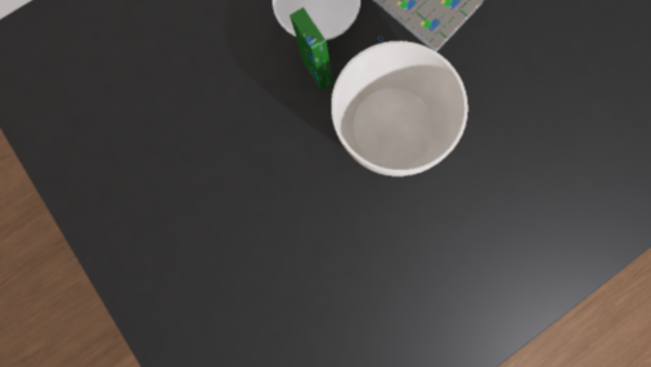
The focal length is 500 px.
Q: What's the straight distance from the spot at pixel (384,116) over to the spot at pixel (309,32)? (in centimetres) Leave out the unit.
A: 23
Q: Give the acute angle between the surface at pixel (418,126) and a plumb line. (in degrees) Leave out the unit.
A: 90
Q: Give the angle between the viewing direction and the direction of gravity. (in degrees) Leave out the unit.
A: 8
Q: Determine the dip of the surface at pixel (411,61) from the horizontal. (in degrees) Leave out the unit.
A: 82
